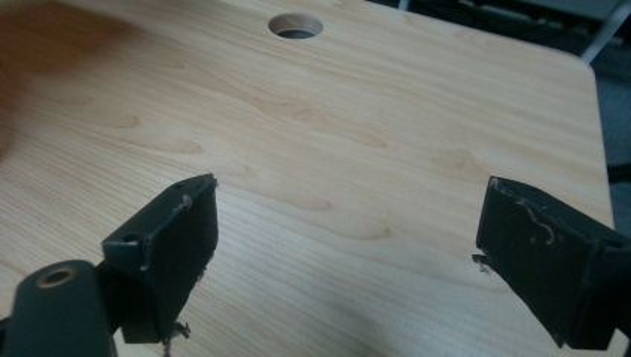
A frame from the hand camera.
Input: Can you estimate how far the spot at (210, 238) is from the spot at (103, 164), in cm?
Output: 13.3 centimetres.
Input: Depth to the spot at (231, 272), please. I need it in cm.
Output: 14.8 centimetres.
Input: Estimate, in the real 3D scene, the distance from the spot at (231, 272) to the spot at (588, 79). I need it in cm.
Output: 31.8 centimetres.
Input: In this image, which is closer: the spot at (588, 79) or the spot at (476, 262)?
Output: The spot at (476, 262).
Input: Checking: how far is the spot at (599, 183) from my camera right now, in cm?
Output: 19.6 centimetres.
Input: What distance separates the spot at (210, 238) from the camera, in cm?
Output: 8.7 centimetres.
